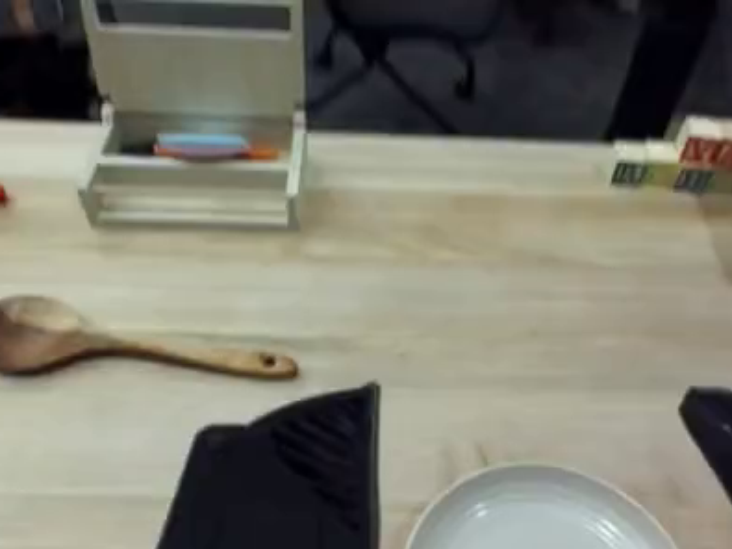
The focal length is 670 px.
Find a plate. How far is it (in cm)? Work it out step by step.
Pixel: (530, 522)
Opposite edges: (422, 518), (668, 534)
Size in the image = √((668 - 422)² + (534 - 518)²) = 247 px
Real size ≈ 15.2 cm
Depth = focal length · real size / size in the image = 670 · 15.2 / 247 = 41.2 cm
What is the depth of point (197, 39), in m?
0.60
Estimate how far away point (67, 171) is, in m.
0.65
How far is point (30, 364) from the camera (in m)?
0.49
